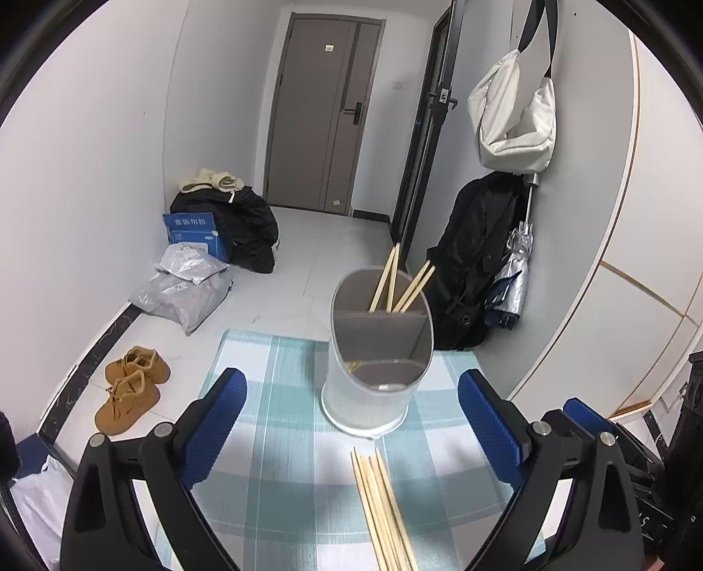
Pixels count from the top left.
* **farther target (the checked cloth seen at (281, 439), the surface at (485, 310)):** The surface at (485, 310)
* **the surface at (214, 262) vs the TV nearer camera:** No TV in this image
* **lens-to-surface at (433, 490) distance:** 0.250 metres
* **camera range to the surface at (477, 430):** 0.087 metres
